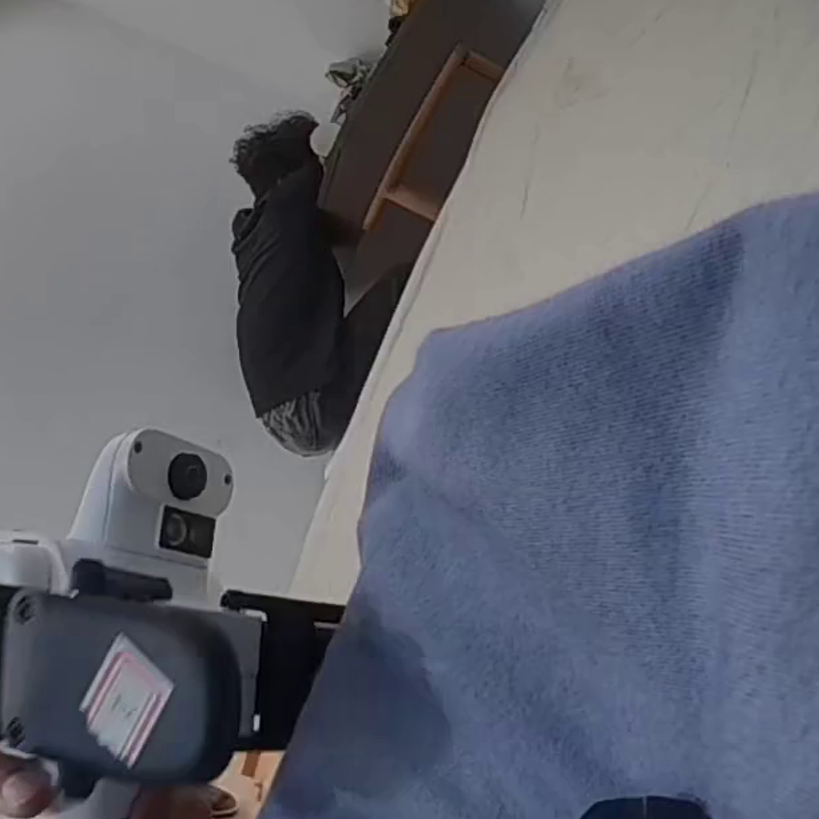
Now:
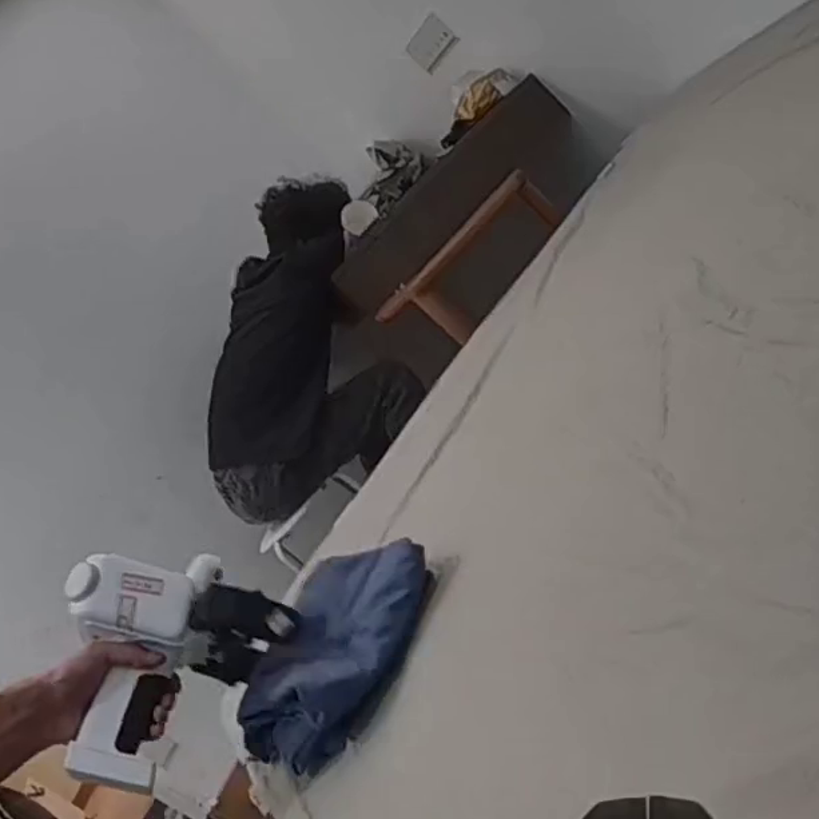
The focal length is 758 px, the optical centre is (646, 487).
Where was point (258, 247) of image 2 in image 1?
[245, 199]
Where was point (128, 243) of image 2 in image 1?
[129, 236]
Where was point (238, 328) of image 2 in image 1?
[246, 278]
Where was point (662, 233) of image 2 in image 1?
[556, 48]
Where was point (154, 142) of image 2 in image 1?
[125, 137]
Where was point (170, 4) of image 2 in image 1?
[100, 9]
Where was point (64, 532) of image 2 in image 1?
hidden
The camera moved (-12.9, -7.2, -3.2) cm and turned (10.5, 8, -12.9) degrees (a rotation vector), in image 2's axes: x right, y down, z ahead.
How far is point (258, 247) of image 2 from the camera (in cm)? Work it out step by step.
In image 1: (245, 199)
Lens distortion: too large to triangulate
Depth by eye ≈ 206.9 cm
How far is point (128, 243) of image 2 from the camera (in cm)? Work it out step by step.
In image 1: (129, 236)
Lens distortion: too large to triangulate
Depth by eye ≈ 183.0 cm
